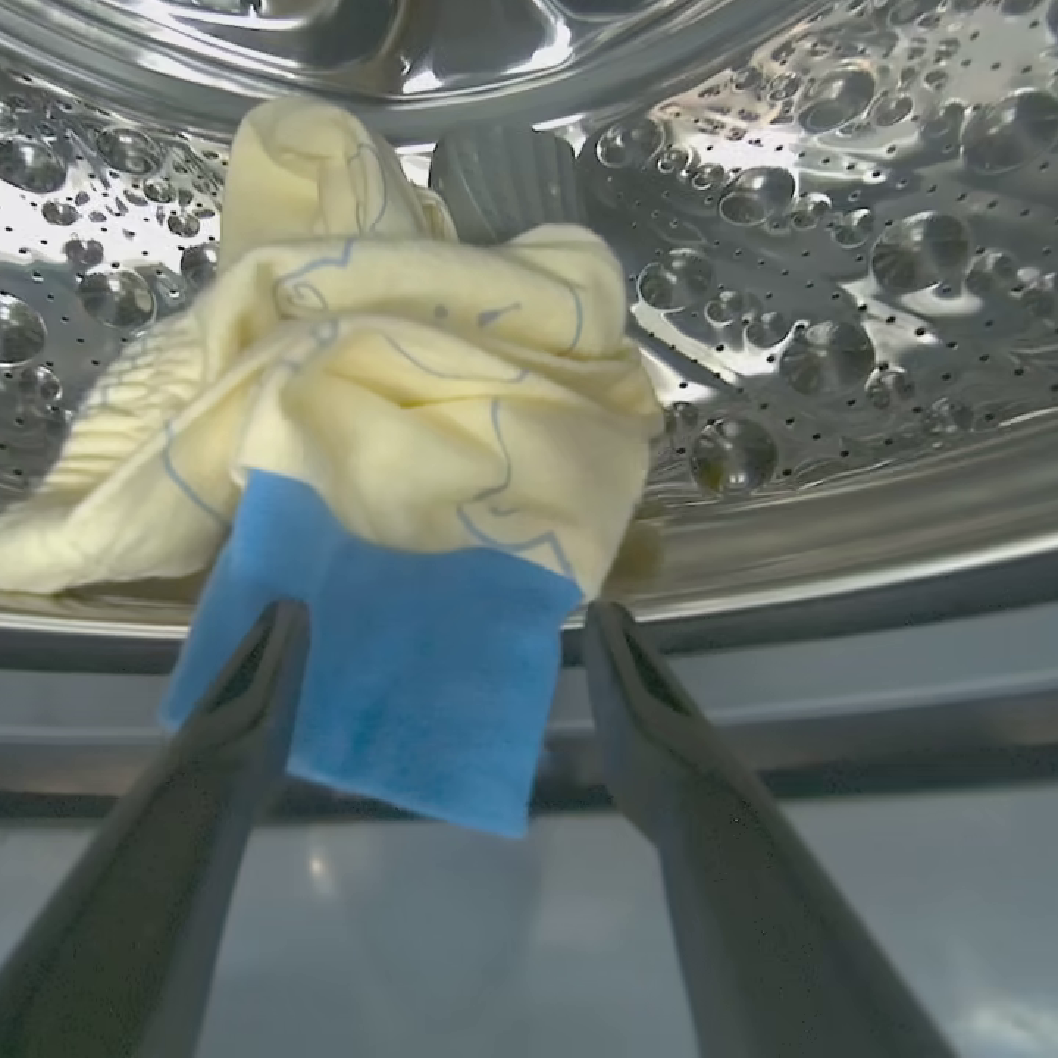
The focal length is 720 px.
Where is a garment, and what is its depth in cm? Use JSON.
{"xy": [419, 398], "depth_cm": 13.7}
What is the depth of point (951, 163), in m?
0.199
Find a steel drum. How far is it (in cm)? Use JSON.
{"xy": [974, 219], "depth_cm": 19.3}
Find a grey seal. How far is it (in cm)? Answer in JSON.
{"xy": [1051, 704], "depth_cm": 10.0}
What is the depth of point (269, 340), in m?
0.132
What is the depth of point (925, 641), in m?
0.111
